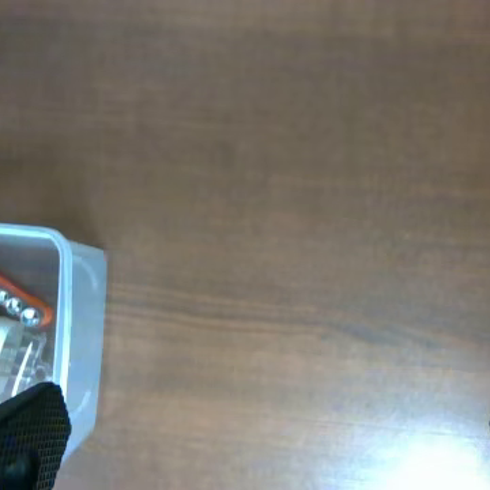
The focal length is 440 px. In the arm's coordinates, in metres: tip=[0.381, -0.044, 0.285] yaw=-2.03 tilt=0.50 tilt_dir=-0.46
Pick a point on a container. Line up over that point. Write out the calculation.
Container: at (30, 251)
Going straight down, the gripper lands at: (274, 306)
Error right in the image ≈ -0.220 m
Error up in the image ≈ 0.046 m
Image right, in the arm's axes = (cos(yaw), sin(yaw)) = (cos(-2.03), sin(-2.03)) = (-0.443, -0.896)
Image up, in the arm's axes = (-sin(yaw), cos(yaw)) = (0.896, -0.443)
Move = error right × image right + error up × image up = -0.220 × (-0.443, -0.896) + 0.046 × (0.896, -0.443) = (0.139, 0.177) m
Goal = tip + move = (0.381, -0.044) + (0.139, 0.177) = (0.520, 0.133) m
Length of the move = √(0.139² + 0.177²) = 0.225 m
Lined up before the move (within 0.02 m)? 0.225 ≥ 0.02, so no
